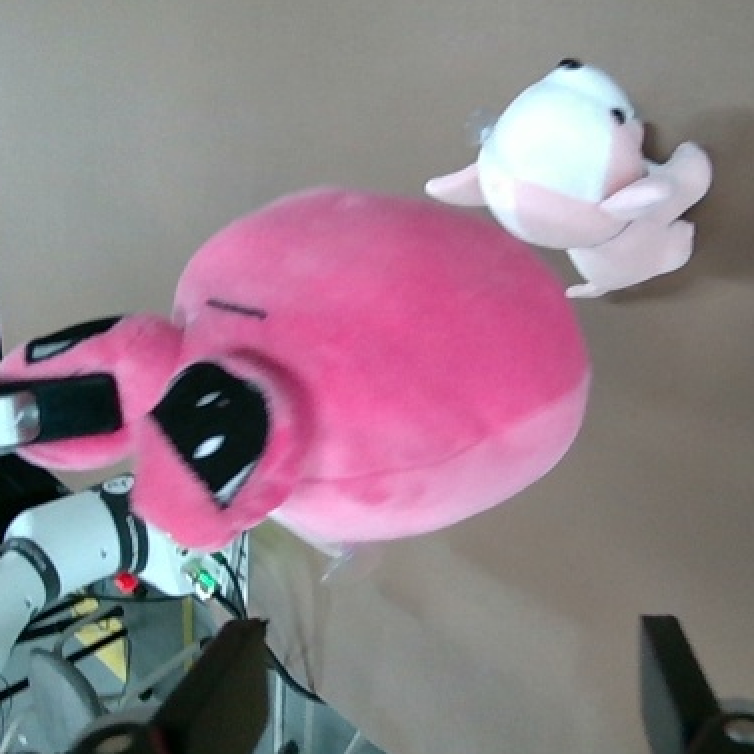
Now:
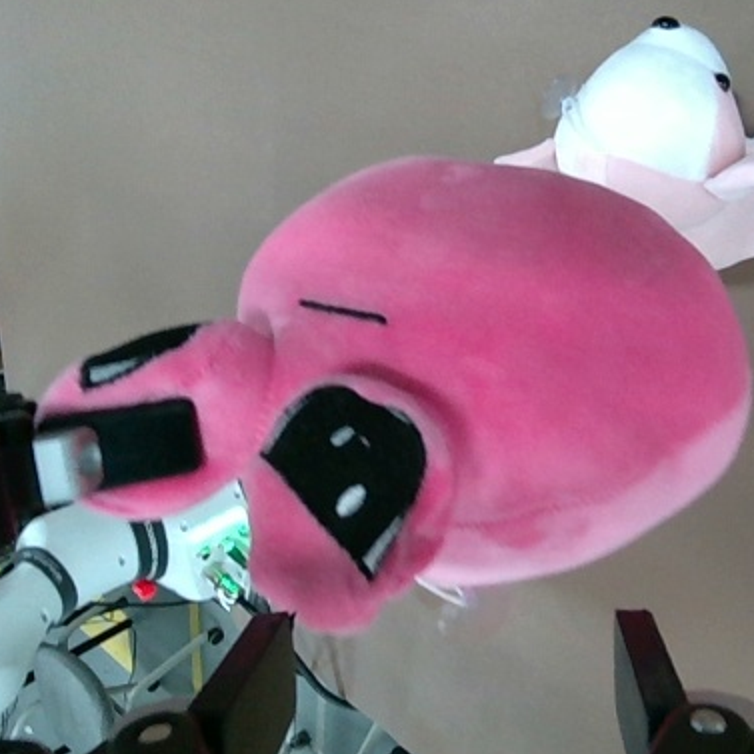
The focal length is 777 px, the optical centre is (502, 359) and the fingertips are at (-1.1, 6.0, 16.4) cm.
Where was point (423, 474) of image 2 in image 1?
[268, 430]
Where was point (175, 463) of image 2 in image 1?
[98, 423]
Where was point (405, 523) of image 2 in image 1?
[255, 468]
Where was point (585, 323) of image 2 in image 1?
[421, 324]
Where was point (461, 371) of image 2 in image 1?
[316, 356]
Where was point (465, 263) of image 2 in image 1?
[329, 274]
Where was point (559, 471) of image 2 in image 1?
[393, 439]
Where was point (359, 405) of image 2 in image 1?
[222, 376]
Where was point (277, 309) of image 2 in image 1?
[191, 306]
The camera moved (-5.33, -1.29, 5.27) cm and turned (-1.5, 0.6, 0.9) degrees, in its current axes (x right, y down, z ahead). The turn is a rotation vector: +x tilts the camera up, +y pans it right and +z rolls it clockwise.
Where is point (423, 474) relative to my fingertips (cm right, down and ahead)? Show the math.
In image 1: (268, 430)
Lens distortion: small
Corrected for the turn = (268, 430) rotated by (1.5, -0.6, -0.9) degrees = (261, 413)
Shift in x = 261 - 423 = -162 px
Pixels from centre = 261 - 502 = -241 px
Depth = (focal length * move right - pixels from centre * move ahead) / shift = (777 * (-5.33) - (-241) * 5.27) / (-162) = (-4141.41 - (-1270.07)) / (-162) = -2871.34 / (-162) = 17.7 cm
Right of the camera = (x - centre x) * depth / focal length = (423 - 502) * 17.7 / 777 = -1.8 cm
Down from the camera = (y - centre y) * depth / focal length = (474 - 359) * 17.7 / 777 = 2.6 cm
From the fingertips = (right, down, depth) - fingertips = (-1.8, 2.6, 17.7) - (-1.1, 6.0, 16.4) = (-0.7, -3.4, 1.3) cm
Between the fingers? no
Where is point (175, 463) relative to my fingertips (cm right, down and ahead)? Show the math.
In image 1: (98, 423)
Lens distortion: small
Corrected for the turn = (98, 423) rotated by (1.5, -0.6, -0.9) degrees = (89, 409)
Shift in x = 89 - 175 = -86 px
Pixels from centre = 89 - 502 = -413 px
Depth = (focal length * move right - pixels from centre * move ahead) / shift = (777 * (-5.33) - (-413) * 5.27) / (-86) = (-4141.41 - (-2176.51)) / (-86) = -1964.9 / (-86) = 22.8 cm
Right of the camera = (x - centre x) * depth / focal length = (175 - 502) * 22.8 / 777 = -9.6 cm
Down from the camera = (y - centre y) * depth / focal length = (463 - 359) * 22.8 / 777 = 3.1 cm
From the fingertips = (right, down, depth) - fingertips = (-9.6, 3.1, 22.8) - (-1.1, 6.0, 16.4) = (-8.5, -2.9, 6.4) cm
Between the fingers? no
